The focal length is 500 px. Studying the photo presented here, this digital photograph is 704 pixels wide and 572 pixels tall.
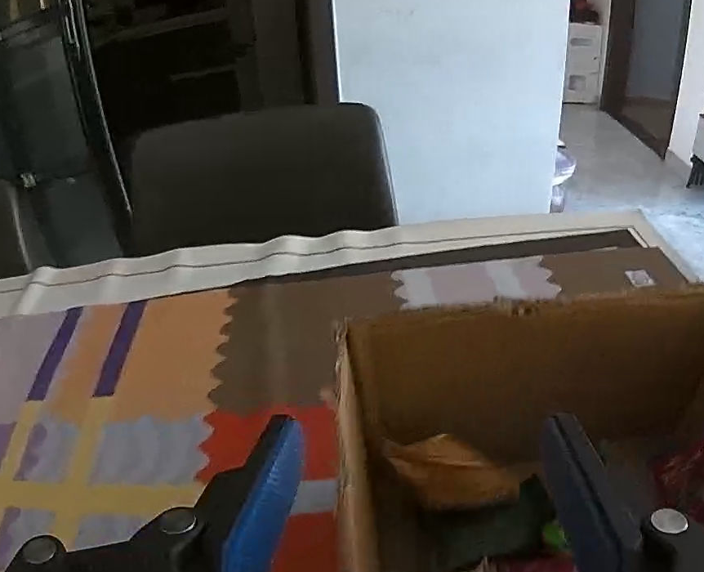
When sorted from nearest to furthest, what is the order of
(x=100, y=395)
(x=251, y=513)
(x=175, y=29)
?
(x=251, y=513), (x=100, y=395), (x=175, y=29)

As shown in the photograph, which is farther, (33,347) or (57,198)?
(57,198)

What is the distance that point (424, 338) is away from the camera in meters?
0.236

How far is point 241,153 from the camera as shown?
2.146 ft

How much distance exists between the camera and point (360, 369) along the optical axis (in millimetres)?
247

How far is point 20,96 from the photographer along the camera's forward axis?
127.9 cm

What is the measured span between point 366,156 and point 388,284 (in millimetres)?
233

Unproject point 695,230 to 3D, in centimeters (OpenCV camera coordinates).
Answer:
(149.3, -25.8, 182.1)

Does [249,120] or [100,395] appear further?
[249,120]

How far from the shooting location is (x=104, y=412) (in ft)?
1.300

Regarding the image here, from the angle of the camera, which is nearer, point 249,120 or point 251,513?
point 251,513

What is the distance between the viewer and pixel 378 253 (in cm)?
54.5

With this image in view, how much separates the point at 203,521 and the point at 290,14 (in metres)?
1.362

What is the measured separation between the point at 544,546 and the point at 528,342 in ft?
0.406

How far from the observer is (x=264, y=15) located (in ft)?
4.122

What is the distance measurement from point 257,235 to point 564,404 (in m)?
0.492

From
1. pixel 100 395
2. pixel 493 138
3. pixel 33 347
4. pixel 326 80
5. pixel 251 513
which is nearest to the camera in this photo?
pixel 251 513

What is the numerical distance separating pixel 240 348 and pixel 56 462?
0.655 feet

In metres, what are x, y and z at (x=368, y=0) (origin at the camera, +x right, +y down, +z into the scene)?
(0.020, -0.680, 1.063)

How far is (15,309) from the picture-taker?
21.21 inches

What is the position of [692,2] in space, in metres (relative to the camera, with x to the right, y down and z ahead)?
(1.623, -1.444, 1.764)

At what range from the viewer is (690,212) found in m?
1.934

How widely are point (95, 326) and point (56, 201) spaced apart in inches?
52.20
